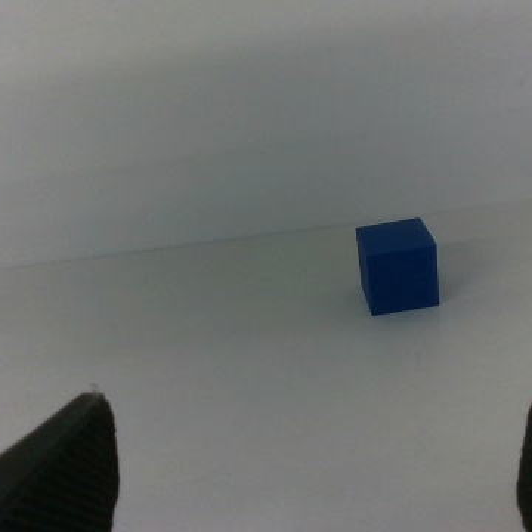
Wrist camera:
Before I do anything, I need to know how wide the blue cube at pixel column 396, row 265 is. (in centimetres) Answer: 5 centimetres.
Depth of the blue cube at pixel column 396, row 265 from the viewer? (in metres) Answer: 0.47 metres.
